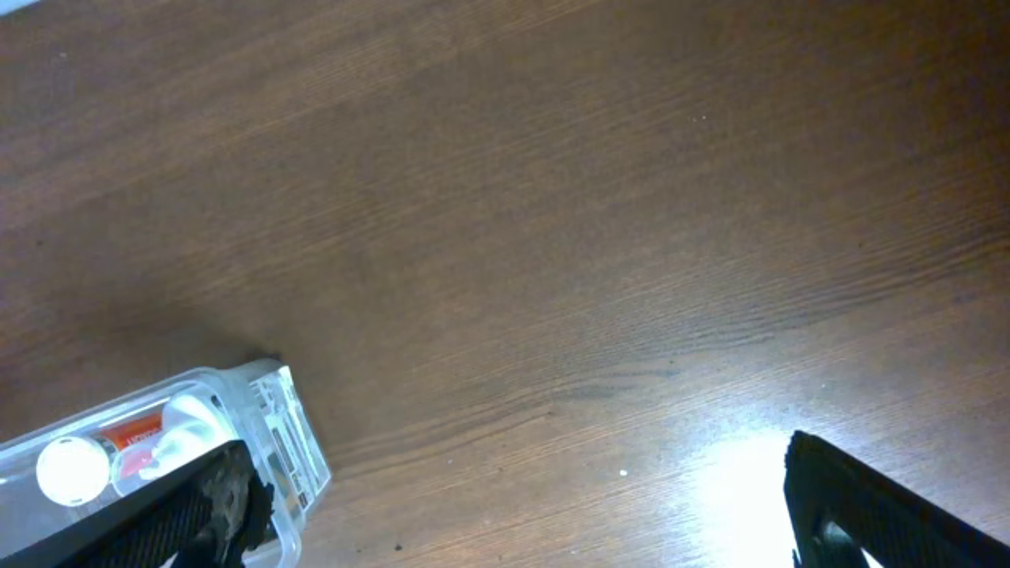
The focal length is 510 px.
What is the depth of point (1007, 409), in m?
0.375
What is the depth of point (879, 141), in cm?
36.9
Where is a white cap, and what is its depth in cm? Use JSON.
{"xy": [71, 467], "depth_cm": 25.0}
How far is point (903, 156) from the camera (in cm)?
36.9
